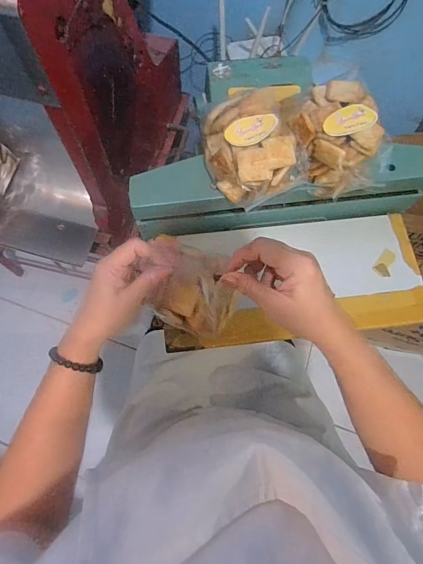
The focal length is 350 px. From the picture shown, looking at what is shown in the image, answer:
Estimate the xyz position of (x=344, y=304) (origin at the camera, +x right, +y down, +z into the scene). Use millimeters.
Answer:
(200, 32, 536)

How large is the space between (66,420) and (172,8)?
102.5cm

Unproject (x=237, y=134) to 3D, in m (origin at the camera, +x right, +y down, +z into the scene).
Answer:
(0.031, -0.174, 0.401)

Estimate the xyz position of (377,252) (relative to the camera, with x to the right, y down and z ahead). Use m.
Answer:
(0.259, -0.047, 0.550)

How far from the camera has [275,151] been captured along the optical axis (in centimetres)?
39.5

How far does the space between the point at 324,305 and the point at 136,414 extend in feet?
1.387

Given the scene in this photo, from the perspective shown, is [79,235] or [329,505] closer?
[329,505]

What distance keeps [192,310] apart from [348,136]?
0.915ft

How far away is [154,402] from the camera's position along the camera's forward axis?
0.621 metres

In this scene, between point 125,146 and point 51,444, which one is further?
point 125,146

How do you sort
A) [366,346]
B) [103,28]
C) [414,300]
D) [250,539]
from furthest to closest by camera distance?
1. [414,300]
2. [103,28]
3. [366,346]
4. [250,539]

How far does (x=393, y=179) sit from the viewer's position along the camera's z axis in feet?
1.528

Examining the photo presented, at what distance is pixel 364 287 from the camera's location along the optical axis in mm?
536

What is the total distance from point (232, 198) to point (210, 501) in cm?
33.9

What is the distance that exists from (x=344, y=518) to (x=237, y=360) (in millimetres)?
487

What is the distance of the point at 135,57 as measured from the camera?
0.595m

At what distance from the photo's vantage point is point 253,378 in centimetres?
69.4

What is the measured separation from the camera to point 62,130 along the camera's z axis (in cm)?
46.7

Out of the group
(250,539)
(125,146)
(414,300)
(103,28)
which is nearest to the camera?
(250,539)

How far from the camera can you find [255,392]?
2.190ft

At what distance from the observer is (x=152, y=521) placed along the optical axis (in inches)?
9.63

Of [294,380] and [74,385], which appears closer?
[74,385]

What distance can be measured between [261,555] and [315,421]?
0.388 metres
